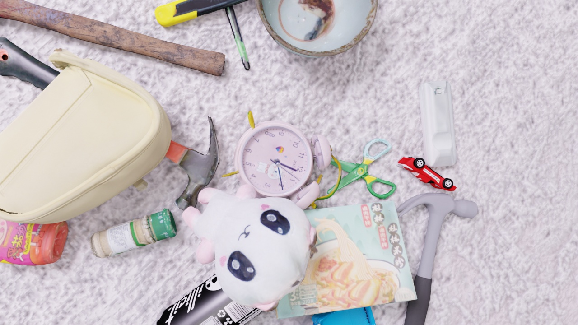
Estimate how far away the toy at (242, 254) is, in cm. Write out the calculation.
Opposite edges: (191, 229), (315, 229)
Real size ≈ 15.6 cm
Apparent size = 315 - 191 = 124 px
Focal length ≈ 410 px
Distance = focal length * real size / apparent size = 410 * 15.6 / 124 = 51.6 cm
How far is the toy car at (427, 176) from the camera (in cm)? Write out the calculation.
Opposite edges: (403, 157), (452, 191)
Real size ≈ 9.1 cm
Apparent size = sqrt((452 - 403)^2 + (191 - 157)^2) = 60 px
Distance = focal length * real size / apparent size = 410 * 9.1 / 60 = 62.2 cm
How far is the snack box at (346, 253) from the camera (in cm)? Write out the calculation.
Opposite edges: (276, 309), (415, 289)
Real size ≈ 19.9 cm
Apparent size = sqrt((415 - 276)^2 + (309 - 289)^2) = 140 px
Distance = focal length * real size / apparent size = 410 * 19.9 / 140 = 58.3 cm
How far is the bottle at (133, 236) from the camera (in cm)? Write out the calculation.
Opposite edges: (91, 248), (174, 220)
Real size ≈ 12.1 cm
Apparent size = sqrt((174 - 91)^2 + (248 - 220)^2) = 88 px
Distance = focal length * real size / apparent size = 410 * 12.1 / 88 = 56.4 cm
